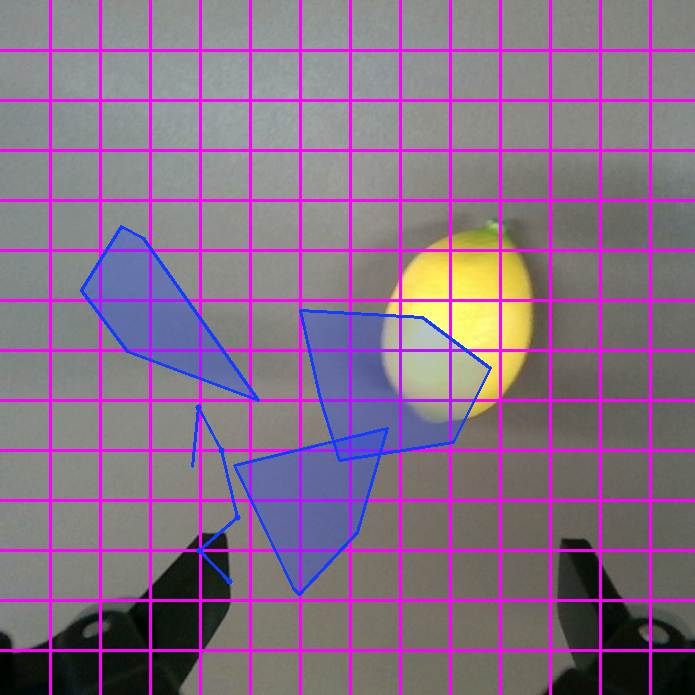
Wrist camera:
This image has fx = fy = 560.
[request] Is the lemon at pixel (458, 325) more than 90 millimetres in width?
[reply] Nope
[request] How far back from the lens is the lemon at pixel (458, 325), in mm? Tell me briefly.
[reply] Looks like 210 millimetres.
